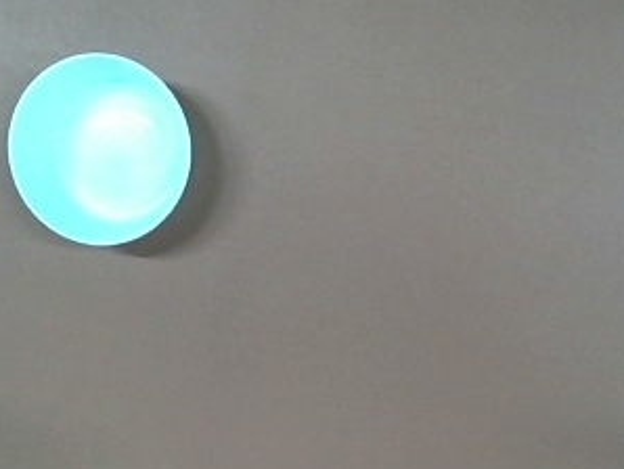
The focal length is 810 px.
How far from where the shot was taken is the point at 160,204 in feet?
1.81

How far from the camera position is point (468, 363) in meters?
0.55

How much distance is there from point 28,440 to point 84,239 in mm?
167

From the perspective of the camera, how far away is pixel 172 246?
56.8 centimetres

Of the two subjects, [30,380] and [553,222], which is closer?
[553,222]

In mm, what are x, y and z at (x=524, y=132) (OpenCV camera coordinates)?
(139, -66, 545)

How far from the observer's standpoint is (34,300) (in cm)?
57.8

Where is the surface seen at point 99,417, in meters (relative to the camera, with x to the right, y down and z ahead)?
(-0.155, 0.133, 0.578)

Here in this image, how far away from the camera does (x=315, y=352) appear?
56.2 centimetres

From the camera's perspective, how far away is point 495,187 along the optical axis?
548mm

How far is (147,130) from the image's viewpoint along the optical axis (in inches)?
22.07

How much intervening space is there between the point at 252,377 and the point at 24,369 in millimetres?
168

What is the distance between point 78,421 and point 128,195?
0.17 m

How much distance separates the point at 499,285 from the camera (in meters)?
0.55

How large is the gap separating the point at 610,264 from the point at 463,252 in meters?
0.10

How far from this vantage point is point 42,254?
0.58 metres

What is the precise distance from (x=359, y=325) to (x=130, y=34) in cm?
25.0

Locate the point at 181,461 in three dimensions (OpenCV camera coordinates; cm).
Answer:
(-9.5, 16.5, 57.4)

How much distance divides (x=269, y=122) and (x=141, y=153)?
9.0 cm
